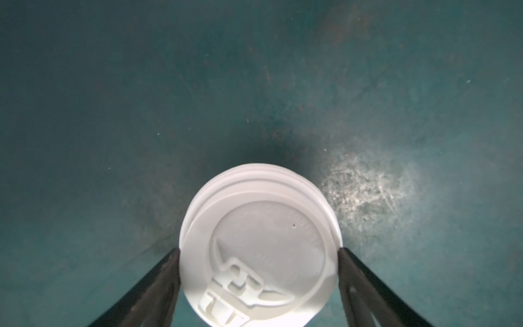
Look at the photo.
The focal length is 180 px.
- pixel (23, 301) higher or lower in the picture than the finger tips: lower
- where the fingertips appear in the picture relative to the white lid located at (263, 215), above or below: below
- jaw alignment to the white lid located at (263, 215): 2 mm right, then 32 mm up
